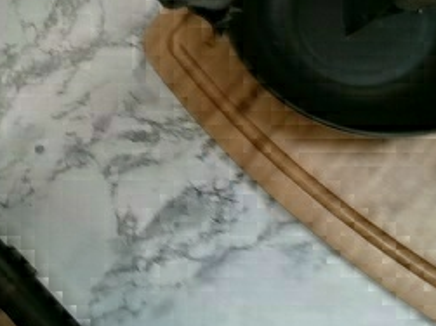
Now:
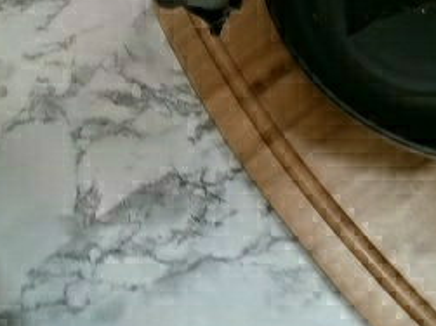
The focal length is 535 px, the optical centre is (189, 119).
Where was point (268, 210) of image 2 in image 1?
[271, 202]
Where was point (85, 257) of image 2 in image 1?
[134, 268]
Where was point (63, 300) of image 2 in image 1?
[123, 306]
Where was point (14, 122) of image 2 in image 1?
[55, 172]
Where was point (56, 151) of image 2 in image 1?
[93, 189]
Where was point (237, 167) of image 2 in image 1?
[240, 172]
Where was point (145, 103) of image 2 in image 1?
[156, 136]
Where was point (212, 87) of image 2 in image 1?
[207, 113]
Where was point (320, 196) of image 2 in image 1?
[309, 182]
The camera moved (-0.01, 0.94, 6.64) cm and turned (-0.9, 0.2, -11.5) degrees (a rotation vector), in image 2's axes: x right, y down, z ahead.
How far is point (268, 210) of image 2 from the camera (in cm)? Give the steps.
Match in image 1: (271, 202)
Lens distortion: small
Without the rotation = (271, 202) rotated by (0.9, -0.2, 11.5) degrees = (252, 208)
Shift in x = 252 - 268 = -16 px
Pixels from centre = 252 - 189 = 63 px
Depth = (focal length * move right - pixels from centre * move ahead) / shift = (535 * (-0.01) - 63 * 6.64) / (-16) = (-5.35 - 418.32) / (-16) = -423.67 / (-16) = 26.5 cm
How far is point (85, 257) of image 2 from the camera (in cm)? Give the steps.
Match in image 1: (134, 268)
Lens distortion: small
Without the rotation = (134, 268) rotated by (0.9, -0.2, 11.5) degrees = (105, 245)
Shift in x = 105 - 85 = 20 px
Pixels from centre = 105 - 189 = -84 px
Depth = (focal length * move right - pixels from centre * move ahead) / shift = (535 * (-0.01) - (-84) * 6.64) / 20 = (-5.35 - (-557.76)) / 20 = 552.41 / 20 = 27.6 cm
